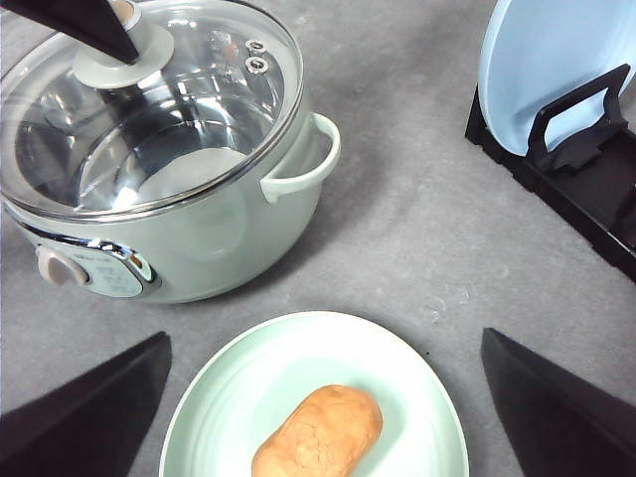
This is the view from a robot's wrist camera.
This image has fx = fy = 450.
nearest pick (pixel 72,441, pixel 20,282): pixel 72,441
nearest pick (the pale green plate near 248,377, the orange-brown potato near 318,431): the orange-brown potato
nearest pick (the sage-green steamer near 219,238, the blue plate near 547,70): the sage-green steamer
nearest pick (pixel 246,208, pixel 335,213): pixel 246,208
